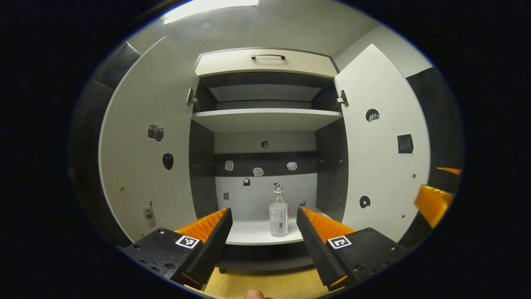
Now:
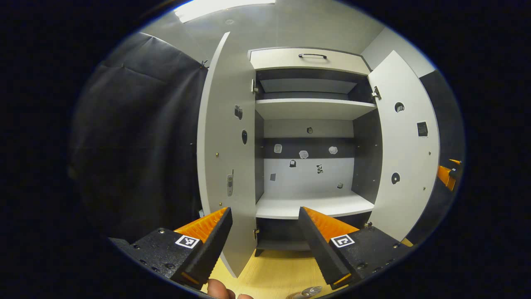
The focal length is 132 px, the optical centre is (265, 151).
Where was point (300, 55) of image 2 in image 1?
[253, 57]
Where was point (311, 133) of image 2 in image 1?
[267, 148]
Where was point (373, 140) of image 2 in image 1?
[340, 154]
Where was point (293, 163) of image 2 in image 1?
[247, 182]
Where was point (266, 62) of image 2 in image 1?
[214, 66]
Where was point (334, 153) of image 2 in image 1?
[293, 169]
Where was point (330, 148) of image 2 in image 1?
[288, 164]
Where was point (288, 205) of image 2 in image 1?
[240, 230]
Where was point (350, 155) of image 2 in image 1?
[312, 171]
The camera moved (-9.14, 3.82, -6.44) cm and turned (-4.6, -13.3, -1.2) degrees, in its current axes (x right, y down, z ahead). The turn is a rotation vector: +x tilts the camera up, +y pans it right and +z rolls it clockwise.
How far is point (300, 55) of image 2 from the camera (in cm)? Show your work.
Same point in image 1: (253, 57)
Lens distortion: too large to triangulate
Depth ≈ 37.7 cm
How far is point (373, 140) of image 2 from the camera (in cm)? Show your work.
Same point in image 1: (340, 154)
Lens distortion: too large to triangulate
Depth ≈ 39.9 cm
